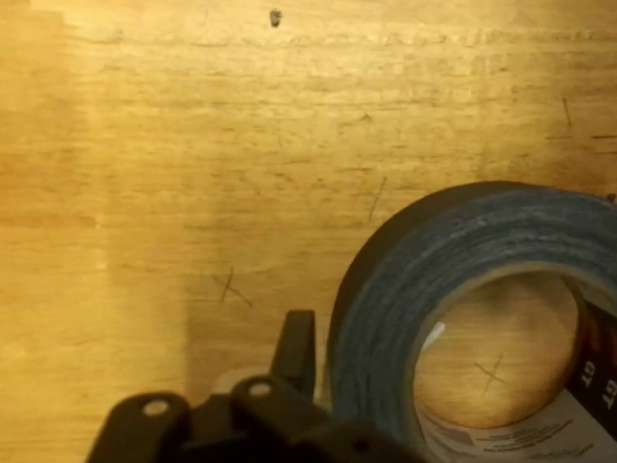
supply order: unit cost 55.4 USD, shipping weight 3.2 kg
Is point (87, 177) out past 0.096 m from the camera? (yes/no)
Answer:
Yes.
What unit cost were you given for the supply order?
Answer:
55.4 USD
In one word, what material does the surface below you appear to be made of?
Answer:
Wood
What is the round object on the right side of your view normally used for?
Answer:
It is normally used for sticking, sealing or holding things together.
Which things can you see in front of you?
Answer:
I can see a roll of dark tape, part of a black gripper, and a wooden surface with small pen-like marks.
